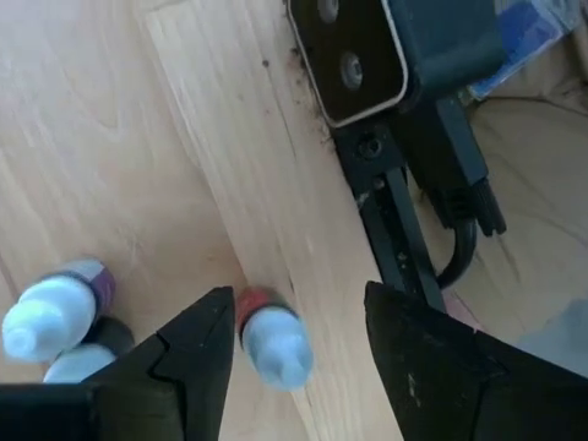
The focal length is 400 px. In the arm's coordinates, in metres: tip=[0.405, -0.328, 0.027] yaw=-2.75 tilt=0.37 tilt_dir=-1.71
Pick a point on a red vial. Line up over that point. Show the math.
Red vial: at (272, 341)
Where the gripper would land: (278, 281)
Offset right in the image ≈ -0.009 m
Offset up in the image ≈ -0.009 m
Image right, in the arm's axes = (cos(yaw), sin(yaw)) = (cos(-2.75), sin(-2.75)) = (-0.924, -0.382)
Image up, in the arm's axes = (-sin(yaw), cos(yaw)) = (0.382, -0.924)
Move = offset right × image right + offset up × image up = -0.009 × (-0.924, -0.382) + (-0.009) × (0.382, -0.924) = (0.005, 0.012) m
Goal = tip + move = (0.405, -0.328) + (0.005, 0.012) = (0.410, -0.316) m
Distance to move = √(0.005² + 0.012²) = 0.013 m
Lined up before moving (within 0.02 m)? 0.013 < 0.02, so yes
